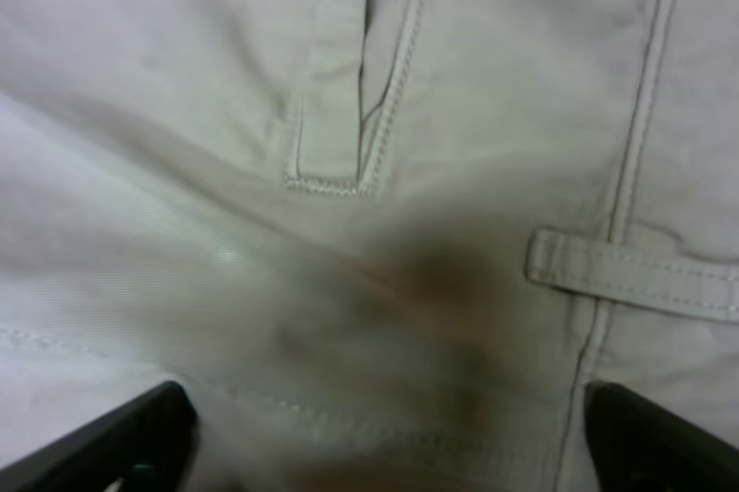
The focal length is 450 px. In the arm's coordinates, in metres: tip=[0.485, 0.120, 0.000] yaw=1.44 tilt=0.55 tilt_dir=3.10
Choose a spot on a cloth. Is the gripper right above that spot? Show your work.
Cloth: at (392, 213)
Going straight down, the gripper lands at: (391, 400)
Gap right in the picture ≈ 0.000 m
Gap up in the picture ≈ 0.042 m
Picture right, in the arm's axes = (cos(yaw), sin(yaw)) = (cos(1.44), sin(1.44)) = (0.130, 0.991)
Picture up, in the arm's axes = (-sin(yaw), cos(yaw)) = (-0.991, 0.130)
Move = gap right × picture right + gap up × picture up = 0.000 × (0.130, 0.991) + 0.042 × (-0.991, 0.130) = (-0.042, 0.005) m
Goal = tip + move = (0.485, 0.120) + (-0.042, 0.005) = (0.443, 0.125) m
Length of the move = √((-0.042)² + 0.005²) = 0.042 m
Lined up (within 0.02 m)? 0.042 ≥ 0.02, so no
